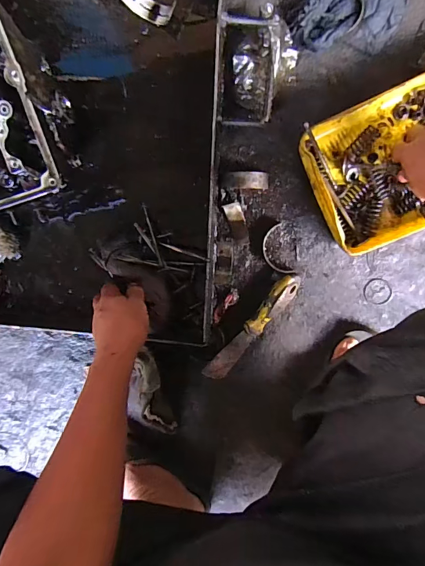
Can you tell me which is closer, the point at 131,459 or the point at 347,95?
the point at 347,95

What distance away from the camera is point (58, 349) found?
0.613 meters

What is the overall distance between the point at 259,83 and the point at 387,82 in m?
0.176

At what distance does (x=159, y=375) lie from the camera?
0.559 m

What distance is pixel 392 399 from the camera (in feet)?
0.729

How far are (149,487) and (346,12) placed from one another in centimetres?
71.4

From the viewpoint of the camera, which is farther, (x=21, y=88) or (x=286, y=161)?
(x=286, y=161)

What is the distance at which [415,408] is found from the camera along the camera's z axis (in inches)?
8.39

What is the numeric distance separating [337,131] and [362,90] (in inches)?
2.61

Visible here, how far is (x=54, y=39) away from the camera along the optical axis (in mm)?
555

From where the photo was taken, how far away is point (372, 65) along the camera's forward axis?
0.493 metres

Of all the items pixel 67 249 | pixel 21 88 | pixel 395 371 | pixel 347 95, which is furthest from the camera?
pixel 67 249

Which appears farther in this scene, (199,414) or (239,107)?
(199,414)

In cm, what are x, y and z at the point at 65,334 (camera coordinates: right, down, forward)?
(-23.5, 8.2, 61.1)

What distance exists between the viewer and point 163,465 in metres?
0.623

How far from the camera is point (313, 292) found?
1.807 feet

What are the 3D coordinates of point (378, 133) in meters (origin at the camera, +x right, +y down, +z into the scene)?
(0.225, -0.203, 0.491)

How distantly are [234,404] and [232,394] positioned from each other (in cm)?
1.9

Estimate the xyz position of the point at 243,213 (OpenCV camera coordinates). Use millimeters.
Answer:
(45, -102, 539)

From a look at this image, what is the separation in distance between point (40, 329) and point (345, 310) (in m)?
0.486

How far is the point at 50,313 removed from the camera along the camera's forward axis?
1.939 feet

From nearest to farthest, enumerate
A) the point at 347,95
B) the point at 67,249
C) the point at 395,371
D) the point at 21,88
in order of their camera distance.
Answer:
1. the point at 395,371
2. the point at 21,88
3. the point at 347,95
4. the point at 67,249

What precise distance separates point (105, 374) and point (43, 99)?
13.12 inches
